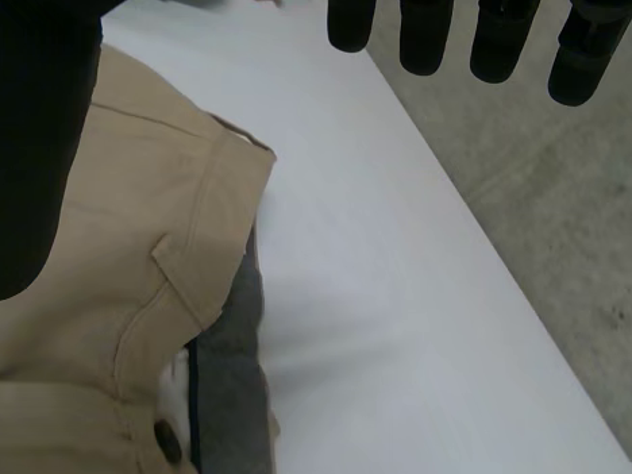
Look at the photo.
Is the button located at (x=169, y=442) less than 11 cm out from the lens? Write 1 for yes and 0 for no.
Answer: 0
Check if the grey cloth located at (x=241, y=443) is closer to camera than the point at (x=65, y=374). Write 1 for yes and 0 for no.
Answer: 0
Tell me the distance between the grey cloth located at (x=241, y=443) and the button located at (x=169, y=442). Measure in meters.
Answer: 0.042 m
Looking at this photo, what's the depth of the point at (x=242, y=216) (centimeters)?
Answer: 31.5 cm
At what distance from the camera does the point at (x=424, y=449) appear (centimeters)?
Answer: 36.5 cm
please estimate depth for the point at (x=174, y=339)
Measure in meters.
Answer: 0.263 m
